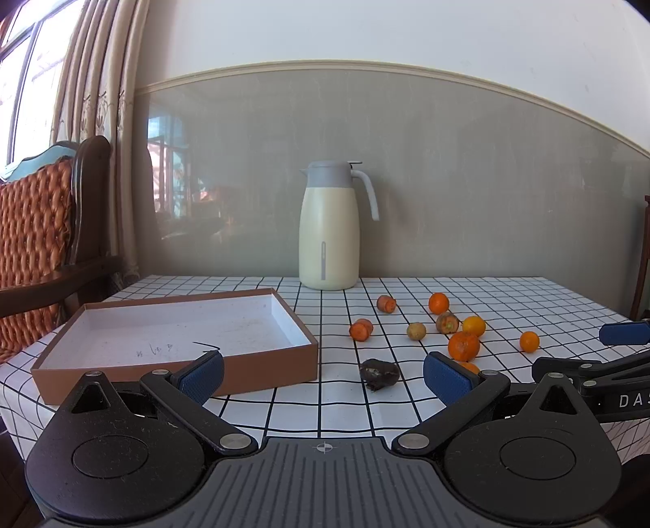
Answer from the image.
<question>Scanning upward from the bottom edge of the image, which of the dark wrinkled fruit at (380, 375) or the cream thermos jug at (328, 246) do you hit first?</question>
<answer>the dark wrinkled fruit</answer>
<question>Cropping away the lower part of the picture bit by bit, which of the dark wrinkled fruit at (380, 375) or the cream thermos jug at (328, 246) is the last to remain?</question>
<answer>the cream thermos jug</answer>
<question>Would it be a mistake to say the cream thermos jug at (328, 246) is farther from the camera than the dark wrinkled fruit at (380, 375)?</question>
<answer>no</answer>
